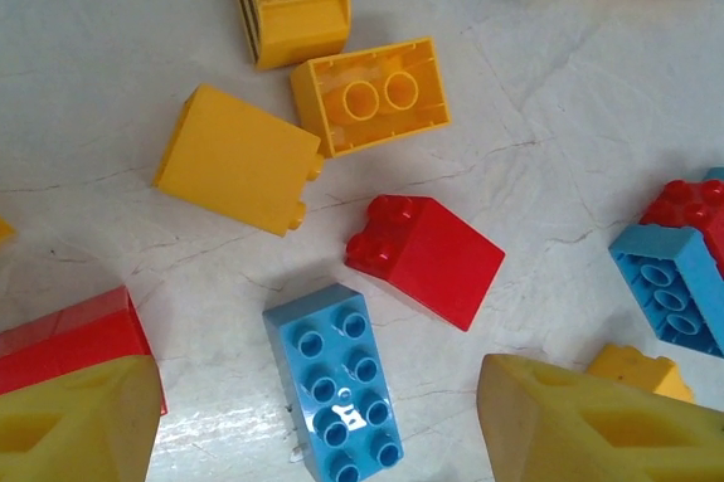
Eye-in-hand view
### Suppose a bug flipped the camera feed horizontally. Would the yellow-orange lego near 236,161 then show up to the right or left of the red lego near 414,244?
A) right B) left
A)

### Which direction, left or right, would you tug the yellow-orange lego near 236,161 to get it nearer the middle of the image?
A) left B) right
B)

